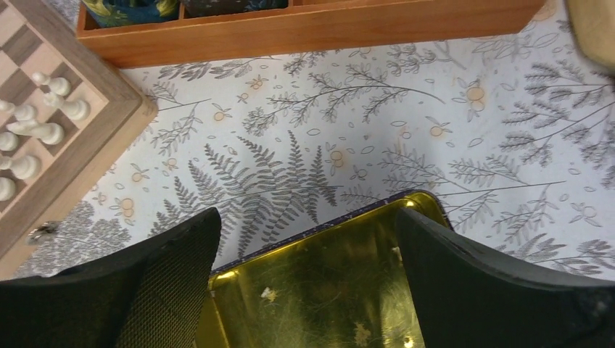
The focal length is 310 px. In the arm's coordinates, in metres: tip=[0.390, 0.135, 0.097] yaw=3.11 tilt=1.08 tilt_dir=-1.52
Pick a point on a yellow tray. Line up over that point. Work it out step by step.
Yellow tray: pixel (317, 293)
Spot straight below the gripper: (326, 225)
Gap right in the picture ≈ -0.008 m
Gap up in the picture ≈ -0.050 m
Picture right, in the arm's axes = (cos(yaw), sin(yaw)) = (cos(3.11), sin(3.11)) = (-1.000, 0.032)
Picture up, in the arm's axes = (-sin(yaw), cos(yaw)) = (-0.032, -1.000)
Move = gap right · picture right + gap up · picture up = -0.008 · (-1.000, 0.032) + (-0.050) · (-0.032, -1.000) = (0.010, 0.050) m
Target = tip + move = (0.390, 0.135) + (0.010, 0.050) = (0.400, 0.185) m
Length of the move = √(0.010² + 0.050²) = 0.051 m
Lined up to begin with (within 0.02 m)? 0.051 ≥ 0.02, so no
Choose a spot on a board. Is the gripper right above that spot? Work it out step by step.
Board: pixel (41, 48)
Spot straight below the gripper: (326, 225)
Gap right in the picture ≈ -0.248 m
Gap up in the picture ≈ 0.153 m
Picture right, in the arm's axes = (cos(yaw), sin(yaw)) = (cos(3.11), sin(3.11)) = (-1.000, 0.032)
Picture up, in the arm's axes = (-sin(yaw), cos(yaw)) = (-0.032, -1.000)
Move = gap right · picture right + gap up · picture up = -0.248 · (-1.000, 0.032) + 0.153 · (-0.032, -1.000) = (0.243, -0.161) m
Target = tip + move = (0.390, 0.135) + (0.243, -0.161) = (0.633, -0.026) m
Length of the move = √(0.243² + (-0.161)²) = 0.291 m
Lined up (within 0.02 m)? 0.291 ≥ 0.02, so no
